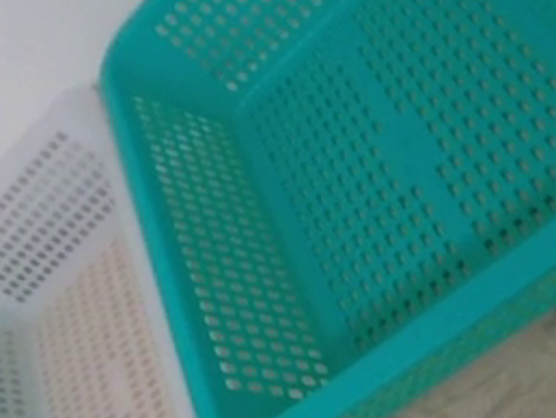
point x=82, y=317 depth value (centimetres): 68.1
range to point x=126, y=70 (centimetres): 60.5
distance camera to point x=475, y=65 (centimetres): 52.6
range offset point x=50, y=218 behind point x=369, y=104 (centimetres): 12.5
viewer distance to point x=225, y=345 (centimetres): 45.7
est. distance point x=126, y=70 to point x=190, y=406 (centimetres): 27.6
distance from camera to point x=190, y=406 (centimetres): 42.4
